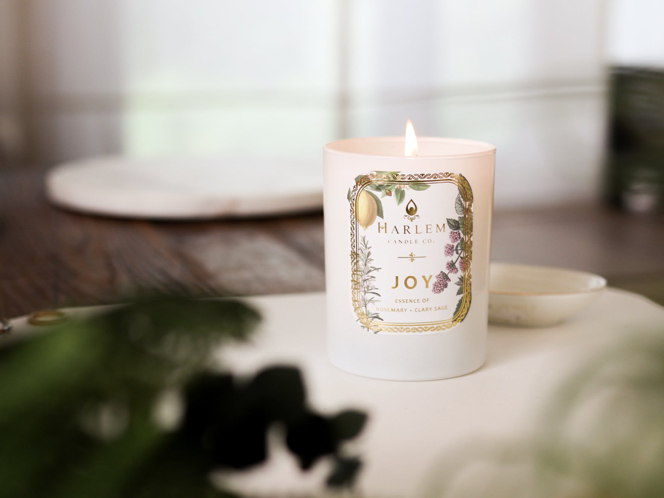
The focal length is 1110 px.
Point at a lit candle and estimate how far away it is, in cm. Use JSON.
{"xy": [408, 256], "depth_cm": 48.9}
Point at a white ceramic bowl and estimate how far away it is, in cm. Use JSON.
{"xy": [539, 294], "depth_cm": 55.6}
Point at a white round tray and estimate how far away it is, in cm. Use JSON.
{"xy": [185, 188], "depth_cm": 103.7}
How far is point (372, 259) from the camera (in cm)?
49.3
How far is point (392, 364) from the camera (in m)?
0.499
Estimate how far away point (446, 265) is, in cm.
49.3
